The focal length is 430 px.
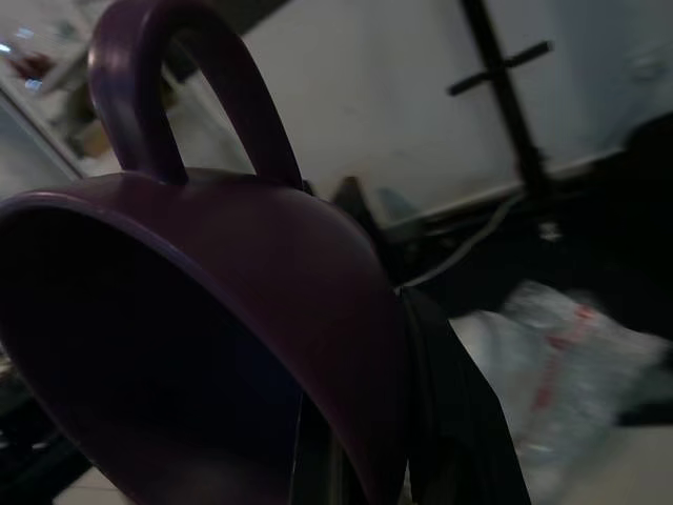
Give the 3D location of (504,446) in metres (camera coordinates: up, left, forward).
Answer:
(-0.031, -0.026, 0.066)

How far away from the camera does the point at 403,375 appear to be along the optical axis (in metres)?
0.07

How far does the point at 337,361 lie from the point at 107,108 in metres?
0.05

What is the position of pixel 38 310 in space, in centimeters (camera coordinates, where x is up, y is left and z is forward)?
(-1.5, 6.8, 9.8)

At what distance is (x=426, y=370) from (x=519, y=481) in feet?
0.07

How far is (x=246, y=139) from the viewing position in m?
0.10

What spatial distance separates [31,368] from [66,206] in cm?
6.0

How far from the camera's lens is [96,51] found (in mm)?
67

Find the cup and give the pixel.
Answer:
[210, 316]

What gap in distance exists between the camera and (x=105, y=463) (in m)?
0.12

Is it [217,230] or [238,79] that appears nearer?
[217,230]

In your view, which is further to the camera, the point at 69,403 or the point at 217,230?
the point at 69,403

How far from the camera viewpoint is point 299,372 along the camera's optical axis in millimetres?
57

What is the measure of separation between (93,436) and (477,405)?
102 millimetres

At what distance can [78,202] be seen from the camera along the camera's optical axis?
0.06 m

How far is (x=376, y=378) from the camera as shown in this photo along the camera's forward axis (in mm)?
66

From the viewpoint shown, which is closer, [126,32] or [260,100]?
[126,32]

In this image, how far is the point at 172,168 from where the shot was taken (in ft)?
0.23
